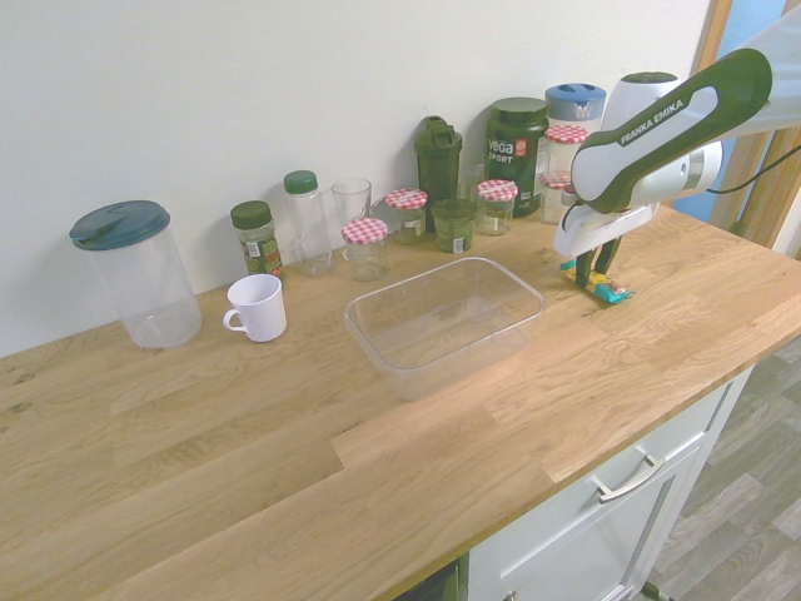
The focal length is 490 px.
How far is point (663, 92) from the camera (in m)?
0.600
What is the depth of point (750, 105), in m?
0.413
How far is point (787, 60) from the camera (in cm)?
39.2
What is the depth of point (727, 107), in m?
0.424
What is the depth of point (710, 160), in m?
0.574
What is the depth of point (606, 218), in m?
0.744
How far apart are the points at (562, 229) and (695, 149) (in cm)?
25.9
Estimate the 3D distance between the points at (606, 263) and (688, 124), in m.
0.401
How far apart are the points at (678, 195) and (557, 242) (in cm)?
18.4
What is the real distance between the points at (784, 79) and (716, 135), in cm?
6.4
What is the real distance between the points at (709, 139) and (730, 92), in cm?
4.7
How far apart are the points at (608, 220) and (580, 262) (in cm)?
9.0
